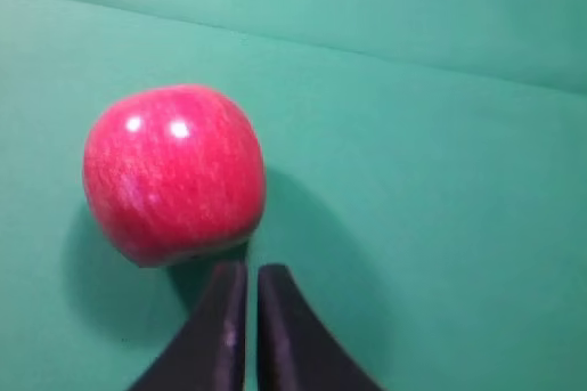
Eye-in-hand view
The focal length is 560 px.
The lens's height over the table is 0.281 m.
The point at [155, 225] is 0.070 m above the table.
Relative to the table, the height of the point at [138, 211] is 0.073 m.
